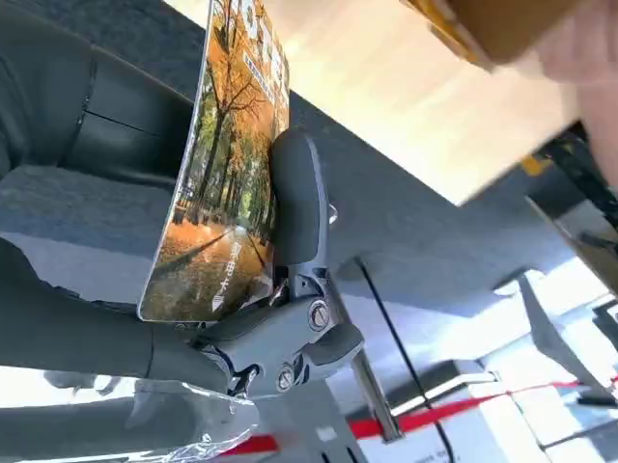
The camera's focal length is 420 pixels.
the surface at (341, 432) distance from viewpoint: 1.05 m
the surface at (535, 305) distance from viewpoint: 3.11 m
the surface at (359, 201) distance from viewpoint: 1.81 m
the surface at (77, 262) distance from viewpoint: 1.44 m
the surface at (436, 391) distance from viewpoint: 4.73 m
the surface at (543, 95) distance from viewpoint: 0.45 m
